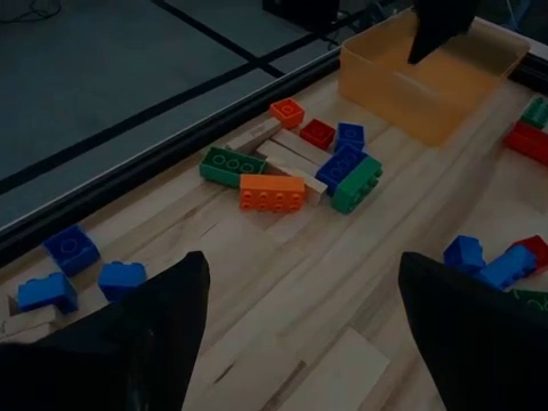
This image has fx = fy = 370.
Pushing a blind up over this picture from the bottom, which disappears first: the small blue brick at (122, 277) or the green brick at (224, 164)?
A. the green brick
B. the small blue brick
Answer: B. the small blue brick
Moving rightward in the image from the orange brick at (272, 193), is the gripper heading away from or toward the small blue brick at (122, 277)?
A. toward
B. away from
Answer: B. away from
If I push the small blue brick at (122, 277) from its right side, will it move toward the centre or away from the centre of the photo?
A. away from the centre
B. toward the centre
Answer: A. away from the centre
